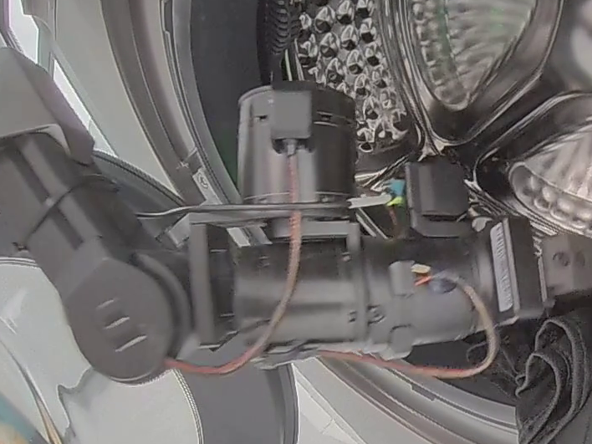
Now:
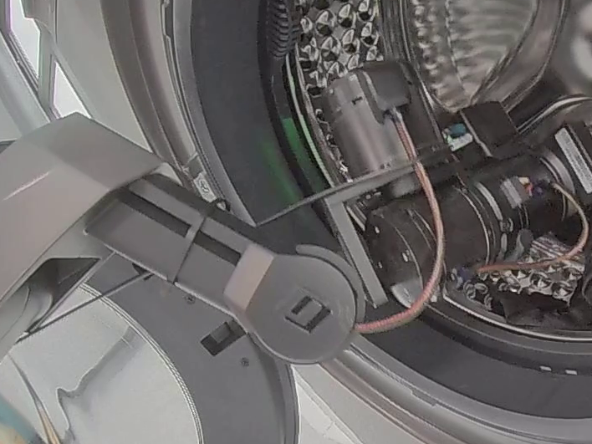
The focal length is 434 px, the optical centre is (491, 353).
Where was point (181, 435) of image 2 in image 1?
[180, 431]
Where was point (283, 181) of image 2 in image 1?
hidden
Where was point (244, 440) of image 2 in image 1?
[243, 436]
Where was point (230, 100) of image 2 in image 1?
[229, 96]
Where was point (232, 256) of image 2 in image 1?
moved
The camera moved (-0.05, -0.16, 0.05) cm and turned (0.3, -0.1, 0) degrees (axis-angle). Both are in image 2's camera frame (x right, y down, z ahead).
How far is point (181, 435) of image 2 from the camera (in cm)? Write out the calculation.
Same point in image 1: (180, 431)
Lens distortion: too large to triangulate
Depth ≈ 30.8 cm
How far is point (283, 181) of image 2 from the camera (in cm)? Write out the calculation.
Same point in image 1: hidden, so can't triangulate
Depth ≈ 27.2 cm
